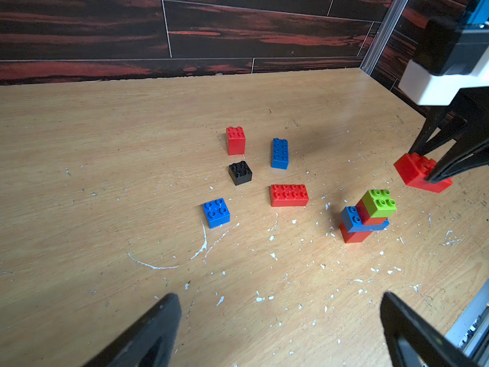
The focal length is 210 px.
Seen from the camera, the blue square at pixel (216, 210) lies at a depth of 0.304 m.
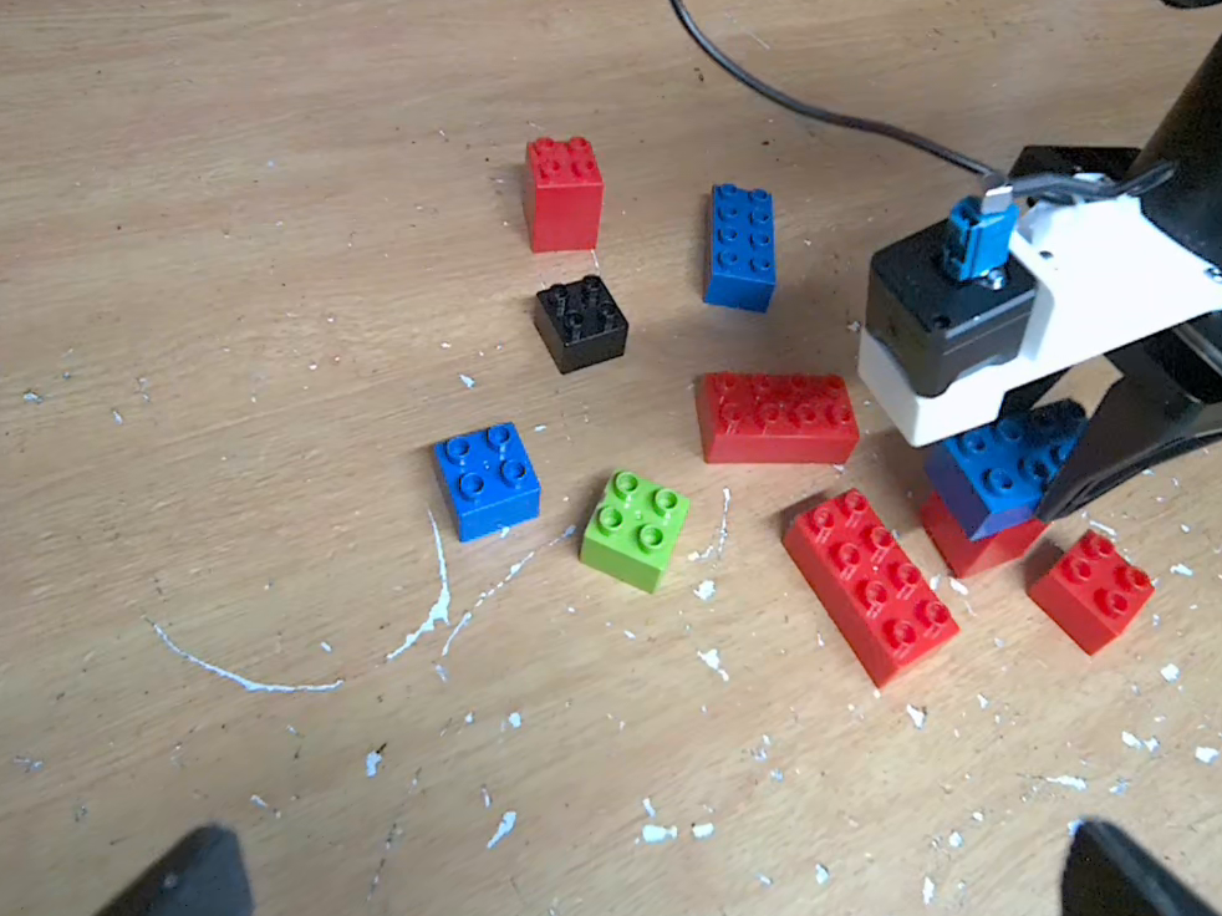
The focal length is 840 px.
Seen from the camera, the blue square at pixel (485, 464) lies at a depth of 0.313 m.
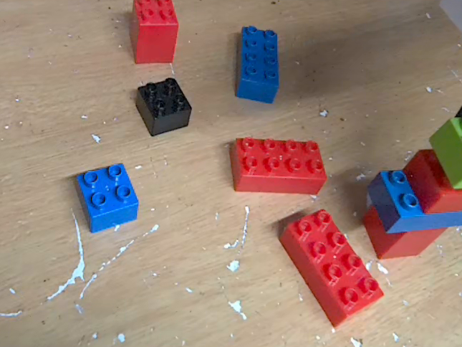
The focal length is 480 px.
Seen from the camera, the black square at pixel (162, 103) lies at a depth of 0.353 m.
